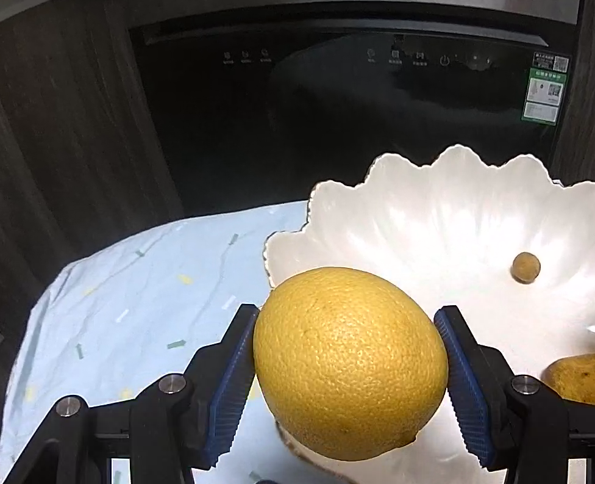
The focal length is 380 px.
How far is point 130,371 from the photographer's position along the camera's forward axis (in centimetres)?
25.2

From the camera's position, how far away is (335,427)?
0.08 meters

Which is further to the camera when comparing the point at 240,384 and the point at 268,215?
the point at 268,215

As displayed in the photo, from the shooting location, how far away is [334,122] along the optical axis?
456mm

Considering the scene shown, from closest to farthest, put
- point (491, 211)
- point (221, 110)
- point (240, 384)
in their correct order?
point (240, 384), point (491, 211), point (221, 110)

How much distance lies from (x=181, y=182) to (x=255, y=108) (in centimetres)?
23.1

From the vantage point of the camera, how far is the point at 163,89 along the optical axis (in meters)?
0.51

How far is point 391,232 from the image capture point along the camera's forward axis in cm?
28.2

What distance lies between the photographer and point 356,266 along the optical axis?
270mm

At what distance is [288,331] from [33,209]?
496mm

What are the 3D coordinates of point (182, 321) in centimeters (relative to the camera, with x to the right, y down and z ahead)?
(-9.1, 6.3, 28.1)

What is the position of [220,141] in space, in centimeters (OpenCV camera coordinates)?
(-11.9, -14.8, 54.4)

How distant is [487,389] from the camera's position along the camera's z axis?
0.07m

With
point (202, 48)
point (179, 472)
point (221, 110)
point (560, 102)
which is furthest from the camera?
point (221, 110)

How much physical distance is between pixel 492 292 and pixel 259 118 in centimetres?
37.5

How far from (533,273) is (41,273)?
589 millimetres

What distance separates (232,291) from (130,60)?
16.70 inches

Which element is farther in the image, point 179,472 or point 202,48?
point 202,48

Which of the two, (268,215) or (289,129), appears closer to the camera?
(268,215)

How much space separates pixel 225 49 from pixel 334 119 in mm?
171

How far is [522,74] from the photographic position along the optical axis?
0.32m

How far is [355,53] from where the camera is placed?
380 mm

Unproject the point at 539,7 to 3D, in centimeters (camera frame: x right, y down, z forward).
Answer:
(23.3, -23.3, 25.9)
